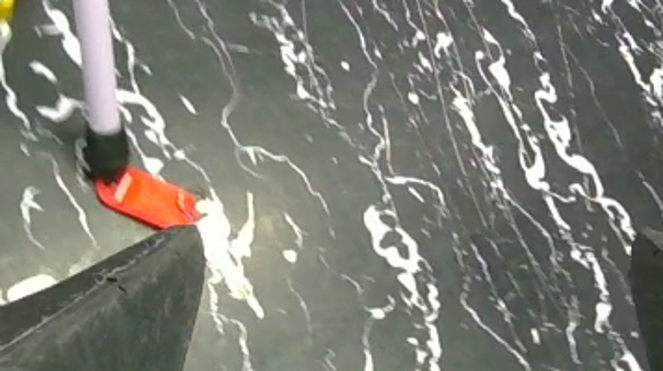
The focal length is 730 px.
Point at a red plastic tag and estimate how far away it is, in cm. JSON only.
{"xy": [160, 204], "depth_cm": 35.3}
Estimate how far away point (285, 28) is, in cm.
43.2
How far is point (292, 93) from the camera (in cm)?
41.8
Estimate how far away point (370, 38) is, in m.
0.463
